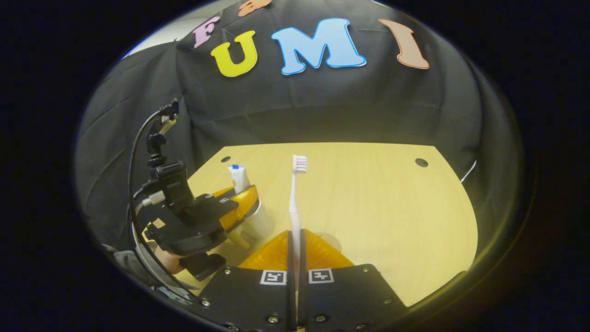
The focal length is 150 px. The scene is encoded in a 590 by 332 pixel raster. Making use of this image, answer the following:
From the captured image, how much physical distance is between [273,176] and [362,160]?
30.4cm

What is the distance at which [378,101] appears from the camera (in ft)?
1.384

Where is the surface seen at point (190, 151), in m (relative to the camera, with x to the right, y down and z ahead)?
(-0.715, -0.143, 0.810)

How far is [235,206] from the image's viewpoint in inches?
6.91

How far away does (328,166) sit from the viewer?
18.75 inches

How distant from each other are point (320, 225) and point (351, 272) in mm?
237

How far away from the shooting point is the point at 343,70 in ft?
1.300

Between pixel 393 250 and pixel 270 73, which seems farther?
pixel 270 73

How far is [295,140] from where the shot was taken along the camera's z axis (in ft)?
2.288

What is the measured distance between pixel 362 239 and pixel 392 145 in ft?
1.487

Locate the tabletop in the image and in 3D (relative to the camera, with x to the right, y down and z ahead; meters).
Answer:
(378, 207), at (0.191, 0.099, 0.296)

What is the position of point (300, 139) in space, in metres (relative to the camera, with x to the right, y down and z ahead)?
(0.020, -0.163, 0.683)

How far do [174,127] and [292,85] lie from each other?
0.805 meters

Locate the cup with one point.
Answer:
[258, 224]

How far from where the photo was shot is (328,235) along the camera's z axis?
265mm

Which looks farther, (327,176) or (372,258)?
(327,176)

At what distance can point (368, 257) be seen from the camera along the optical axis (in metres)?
0.203

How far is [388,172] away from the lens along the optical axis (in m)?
0.386

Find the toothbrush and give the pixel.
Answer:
(295, 203)
